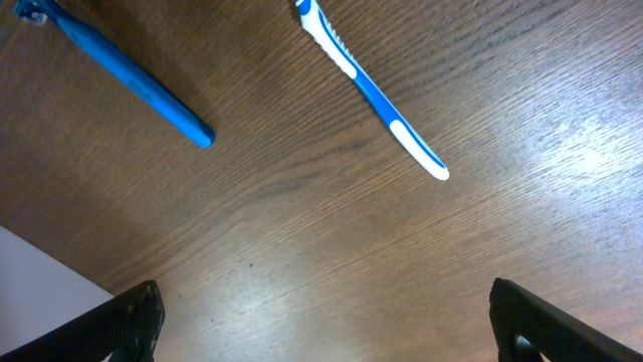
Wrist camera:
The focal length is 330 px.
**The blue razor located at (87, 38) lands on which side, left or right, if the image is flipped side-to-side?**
Right.

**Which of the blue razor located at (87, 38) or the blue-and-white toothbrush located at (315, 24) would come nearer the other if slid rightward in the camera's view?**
The blue razor.

